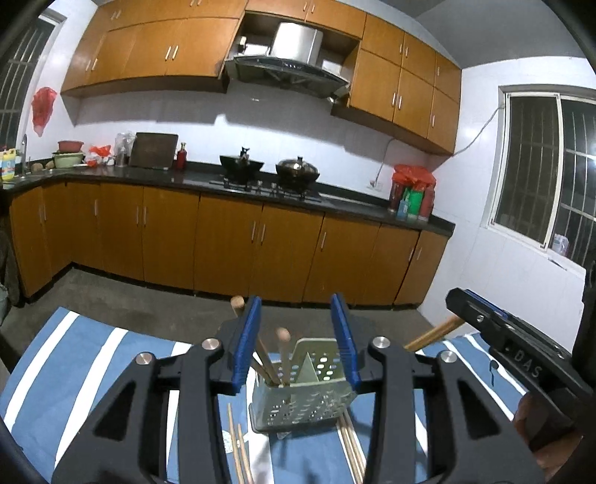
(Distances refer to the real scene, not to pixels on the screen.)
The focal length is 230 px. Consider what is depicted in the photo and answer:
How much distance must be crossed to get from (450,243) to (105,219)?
2.657 metres

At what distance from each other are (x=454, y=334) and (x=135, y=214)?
8.143 ft

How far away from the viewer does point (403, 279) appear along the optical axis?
171.9 centimetres

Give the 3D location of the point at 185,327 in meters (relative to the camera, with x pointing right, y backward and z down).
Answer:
(-0.653, -1.164, 0.503)

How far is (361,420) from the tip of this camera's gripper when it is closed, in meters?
0.309

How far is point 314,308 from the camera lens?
1690mm

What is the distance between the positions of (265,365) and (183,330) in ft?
4.042

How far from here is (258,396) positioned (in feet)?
0.721

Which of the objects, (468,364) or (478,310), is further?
(468,364)

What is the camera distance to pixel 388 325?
1.610 metres

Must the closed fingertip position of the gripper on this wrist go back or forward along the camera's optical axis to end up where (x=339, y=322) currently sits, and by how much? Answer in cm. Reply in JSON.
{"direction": "back", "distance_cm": 3.3}

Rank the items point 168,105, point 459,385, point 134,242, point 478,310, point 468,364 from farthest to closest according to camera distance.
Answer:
point 168,105, point 134,242, point 468,364, point 478,310, point 459,385

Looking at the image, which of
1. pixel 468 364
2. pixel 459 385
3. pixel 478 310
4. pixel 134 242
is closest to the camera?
pixel 459 385

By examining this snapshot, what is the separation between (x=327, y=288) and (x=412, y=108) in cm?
157.4

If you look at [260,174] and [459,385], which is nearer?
[459,385]

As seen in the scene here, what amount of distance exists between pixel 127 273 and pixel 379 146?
232.4cm

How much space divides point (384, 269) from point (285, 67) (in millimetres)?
1592

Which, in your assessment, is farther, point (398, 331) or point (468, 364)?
point (398, 331)

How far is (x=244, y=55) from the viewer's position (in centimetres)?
107.2

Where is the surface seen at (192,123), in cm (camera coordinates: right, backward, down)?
(-84.8, -154.8, -95.6)

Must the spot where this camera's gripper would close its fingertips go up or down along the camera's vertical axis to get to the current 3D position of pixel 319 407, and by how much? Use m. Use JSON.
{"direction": "down", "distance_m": 0.174}

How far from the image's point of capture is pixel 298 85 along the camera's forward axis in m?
1.444

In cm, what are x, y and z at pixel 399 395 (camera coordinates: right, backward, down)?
(3.0, -5.2, 4.6)

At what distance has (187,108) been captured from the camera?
4.898ft

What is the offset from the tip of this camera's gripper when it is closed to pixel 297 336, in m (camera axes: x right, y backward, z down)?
(0.000, -1.212, 0.551)

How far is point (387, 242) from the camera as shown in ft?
5.139

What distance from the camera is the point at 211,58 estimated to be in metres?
1.097
